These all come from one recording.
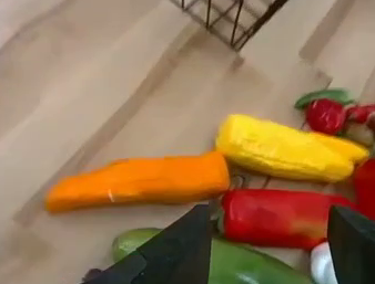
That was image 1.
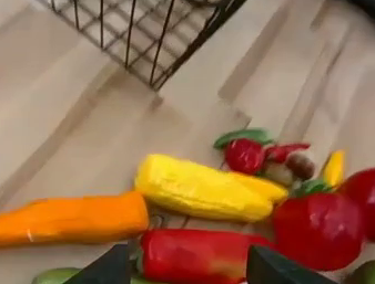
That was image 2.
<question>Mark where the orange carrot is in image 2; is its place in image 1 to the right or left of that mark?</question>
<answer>right</answer>
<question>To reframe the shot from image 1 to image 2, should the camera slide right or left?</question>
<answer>right</answer>
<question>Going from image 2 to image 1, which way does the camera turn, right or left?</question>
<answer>left</answer>
